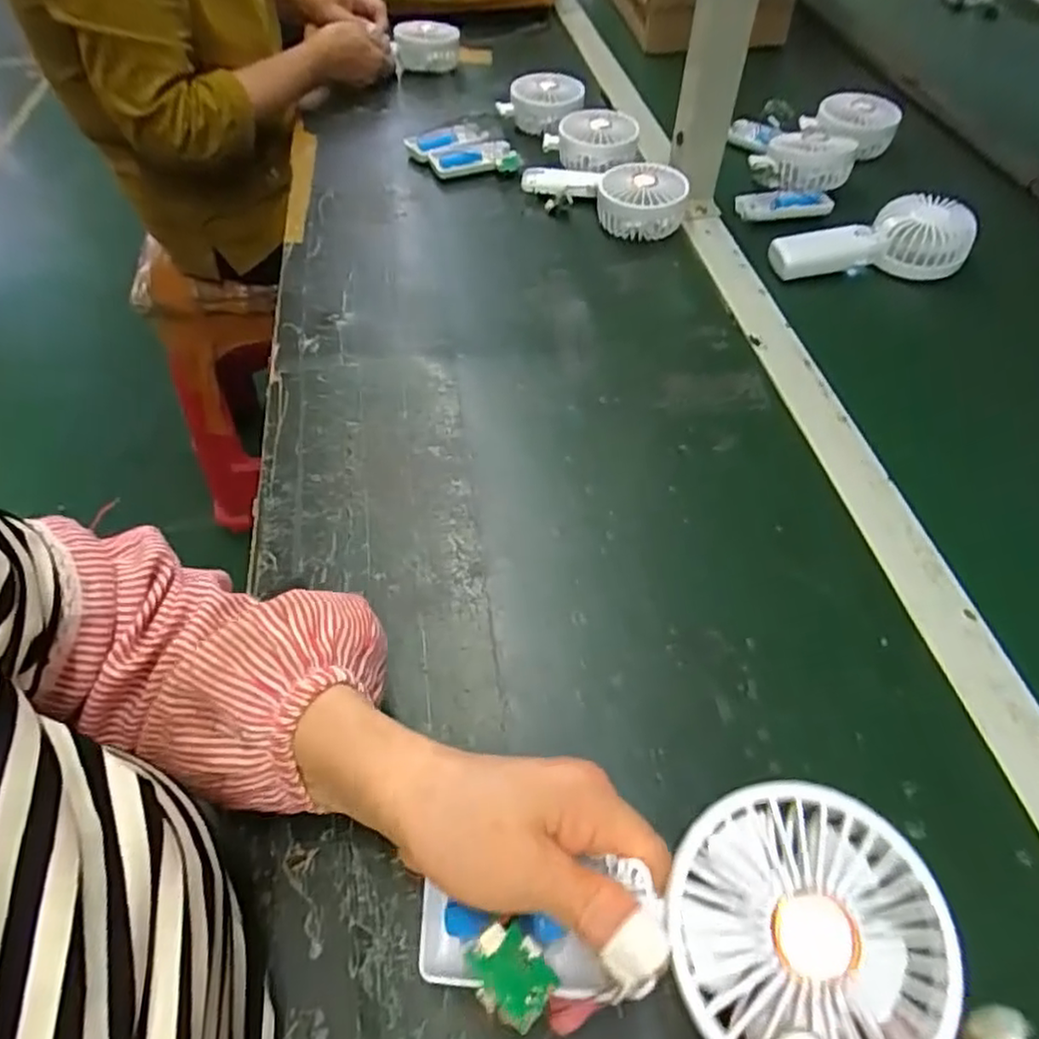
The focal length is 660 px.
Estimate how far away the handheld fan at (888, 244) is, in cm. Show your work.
Endpoints: (774, 239), (976, 239)
Actual size ~ 18.9 cm
Size in the image = 976 - 774 = 202 px
Distance from the camera = focal length * actual size / size in the image = 660 * 18.9 / 202 = 61.8 cm
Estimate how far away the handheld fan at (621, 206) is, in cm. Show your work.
Endpoints: (523, 190), (690, 190)
Actual size ~ 16.8 cm
Size in the image = 690 - 523 = 167 px
Distance from the camera = focal length * actual size / size in the image = 660 * 16.8 / 167 = 66.4 cm
